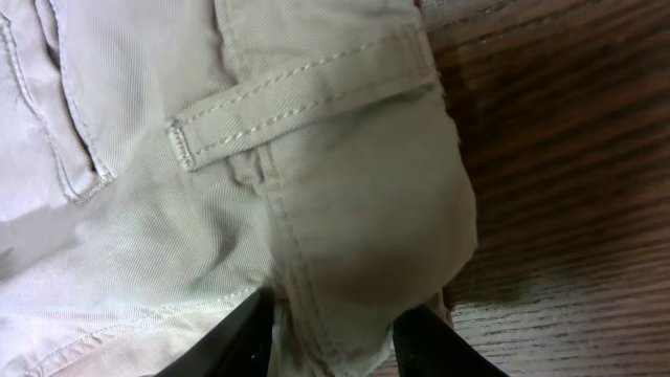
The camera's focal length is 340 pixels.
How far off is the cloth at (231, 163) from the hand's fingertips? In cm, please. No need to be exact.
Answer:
Around 5 cm.
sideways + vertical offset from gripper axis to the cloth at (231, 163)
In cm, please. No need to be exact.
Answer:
Left 2 cm; up 4 cm.
